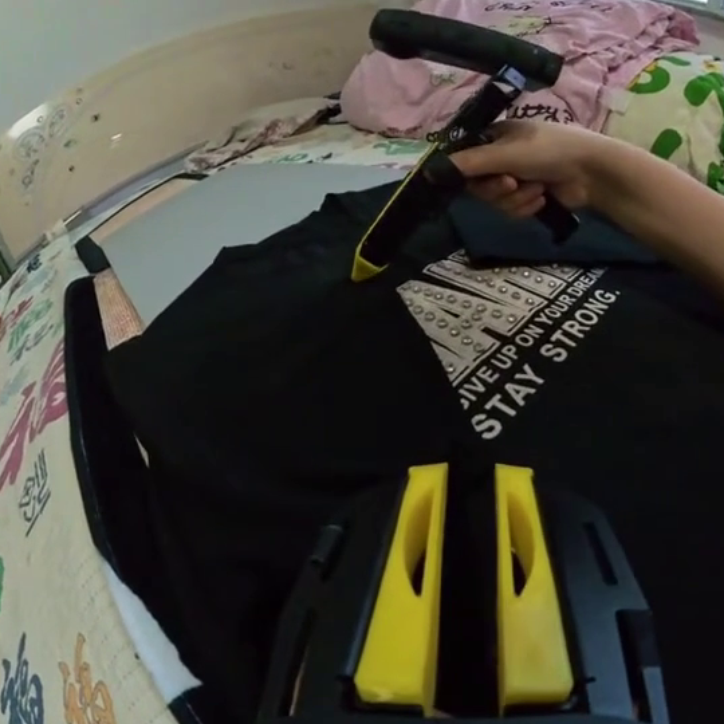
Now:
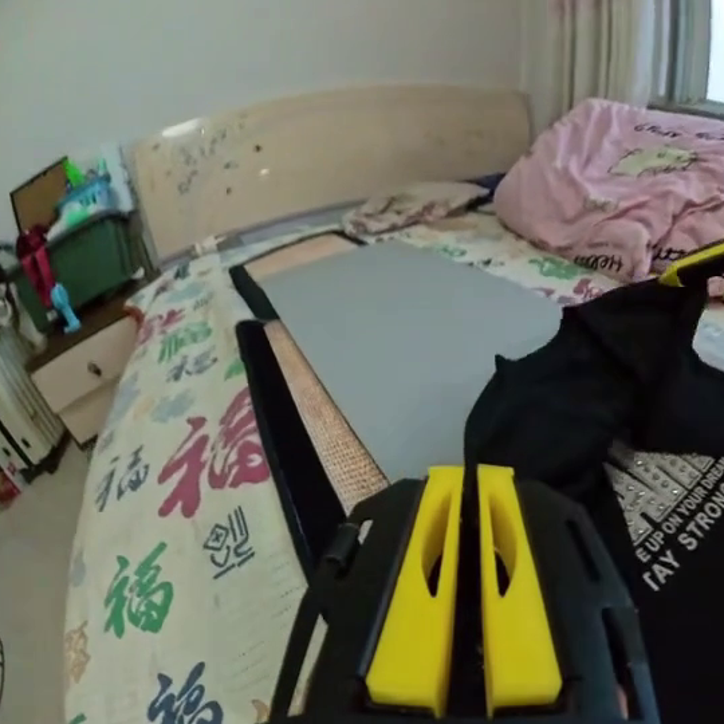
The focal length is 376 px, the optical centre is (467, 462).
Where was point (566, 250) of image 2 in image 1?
[415, 130]
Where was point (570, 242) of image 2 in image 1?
[419, 121]
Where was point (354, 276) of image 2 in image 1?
[188, 205]
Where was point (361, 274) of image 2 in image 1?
[195, 201]
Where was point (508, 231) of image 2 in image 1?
[358, 130]
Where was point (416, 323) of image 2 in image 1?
[239, 223]
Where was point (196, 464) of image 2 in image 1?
[23, 429]
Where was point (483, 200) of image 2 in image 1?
[334, 111]
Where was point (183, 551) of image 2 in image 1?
[8, 520]
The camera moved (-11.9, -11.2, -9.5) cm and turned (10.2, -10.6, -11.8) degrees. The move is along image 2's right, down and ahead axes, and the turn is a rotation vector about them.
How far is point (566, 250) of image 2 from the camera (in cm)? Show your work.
Same point in image 1: (415, 130)
Lens distortion: too large to triangulate
Depth by eye ≈ 112.6 cm
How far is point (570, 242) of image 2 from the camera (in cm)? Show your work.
Same point in image 1: (419, 121)
Lens distortion: too large to triangulate
Depth by eye ≈ 111.0 cm
